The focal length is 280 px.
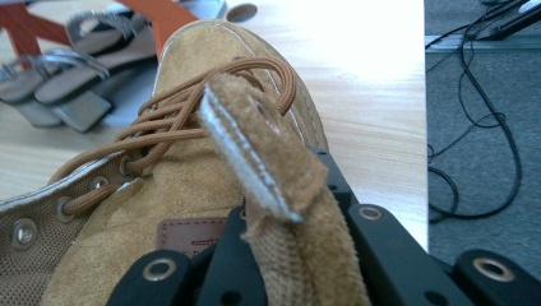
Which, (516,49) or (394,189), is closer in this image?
(394,189)

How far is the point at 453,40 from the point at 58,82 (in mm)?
1346

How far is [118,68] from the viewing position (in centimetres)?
34.2

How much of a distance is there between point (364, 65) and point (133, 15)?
0.355 metres

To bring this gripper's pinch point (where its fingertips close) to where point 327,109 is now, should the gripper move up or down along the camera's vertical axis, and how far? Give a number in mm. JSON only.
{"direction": "up", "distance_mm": 52}

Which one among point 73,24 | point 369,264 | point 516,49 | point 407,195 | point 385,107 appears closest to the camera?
point 369,264

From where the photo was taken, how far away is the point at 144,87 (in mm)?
363

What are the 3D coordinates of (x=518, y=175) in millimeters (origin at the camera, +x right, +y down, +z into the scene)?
(761, 70, 843)

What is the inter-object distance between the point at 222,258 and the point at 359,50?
0.323 meters

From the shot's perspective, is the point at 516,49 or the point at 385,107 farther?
the point at 516,49

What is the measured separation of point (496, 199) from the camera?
32.45 inches

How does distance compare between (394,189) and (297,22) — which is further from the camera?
(297,22)

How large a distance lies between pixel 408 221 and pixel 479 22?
133.7 cm

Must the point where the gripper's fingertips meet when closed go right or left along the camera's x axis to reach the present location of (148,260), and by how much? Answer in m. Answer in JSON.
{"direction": "left", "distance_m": 0.036}

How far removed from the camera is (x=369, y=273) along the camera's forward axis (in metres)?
0.062

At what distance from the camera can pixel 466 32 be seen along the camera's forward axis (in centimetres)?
113.1

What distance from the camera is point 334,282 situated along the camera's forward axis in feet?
0.187

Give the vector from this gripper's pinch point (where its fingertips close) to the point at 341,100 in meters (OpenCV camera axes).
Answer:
(0.067, -0.062, 0.182)

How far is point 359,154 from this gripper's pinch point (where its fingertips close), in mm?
162

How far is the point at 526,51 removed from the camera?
104.8 cm

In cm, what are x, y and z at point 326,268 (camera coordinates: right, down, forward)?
(1.2, 2.4, 5.7)

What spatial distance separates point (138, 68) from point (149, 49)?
0.110 ft

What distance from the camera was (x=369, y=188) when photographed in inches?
9.39

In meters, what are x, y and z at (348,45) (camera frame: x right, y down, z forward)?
(0.096, -0.130, 0.334)

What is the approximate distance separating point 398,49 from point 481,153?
0.807 meters

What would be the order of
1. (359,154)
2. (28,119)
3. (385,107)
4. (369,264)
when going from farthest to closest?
(28,119), (385,107), (359,154), (369,264)

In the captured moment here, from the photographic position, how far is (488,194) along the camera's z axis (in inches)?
32.91
